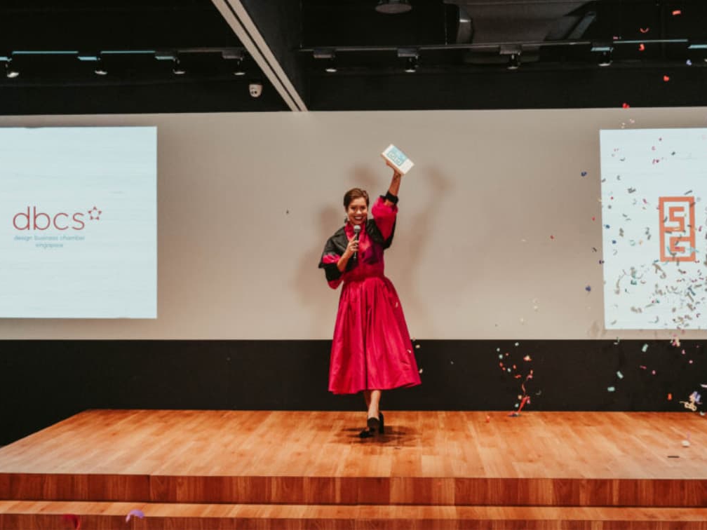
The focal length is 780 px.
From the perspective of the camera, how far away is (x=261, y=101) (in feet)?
16.9

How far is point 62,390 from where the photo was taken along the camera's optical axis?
206 inches

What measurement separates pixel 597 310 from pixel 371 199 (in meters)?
1.62

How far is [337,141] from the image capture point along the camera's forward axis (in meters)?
5.11

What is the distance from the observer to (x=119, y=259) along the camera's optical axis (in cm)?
513

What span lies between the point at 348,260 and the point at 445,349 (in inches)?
43.3

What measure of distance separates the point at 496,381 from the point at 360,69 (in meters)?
2.22

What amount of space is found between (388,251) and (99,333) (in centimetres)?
197

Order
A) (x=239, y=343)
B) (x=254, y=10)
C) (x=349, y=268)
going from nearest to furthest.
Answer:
(x=254, y=10)
(x=349, y=268)
(x=239, y=343)

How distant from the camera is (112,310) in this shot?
514cm

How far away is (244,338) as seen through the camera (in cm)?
515

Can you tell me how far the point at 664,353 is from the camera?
4.91m

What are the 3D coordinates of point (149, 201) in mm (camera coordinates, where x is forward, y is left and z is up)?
(5133, 1328, 414)

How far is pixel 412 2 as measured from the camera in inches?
196

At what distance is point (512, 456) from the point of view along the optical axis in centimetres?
380

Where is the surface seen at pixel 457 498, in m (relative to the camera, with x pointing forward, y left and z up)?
(3.40, -0.46, -1.03)

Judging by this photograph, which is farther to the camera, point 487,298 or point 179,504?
point 487,298

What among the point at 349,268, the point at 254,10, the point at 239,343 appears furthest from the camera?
the point at 239,343

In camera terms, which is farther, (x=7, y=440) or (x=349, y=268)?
(x=7, y=440)

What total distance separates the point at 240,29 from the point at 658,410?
347 centimetres

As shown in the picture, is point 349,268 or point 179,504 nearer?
point 179,504

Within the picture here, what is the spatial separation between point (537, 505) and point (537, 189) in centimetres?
227

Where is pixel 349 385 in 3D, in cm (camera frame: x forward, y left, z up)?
(428, 2, -66)
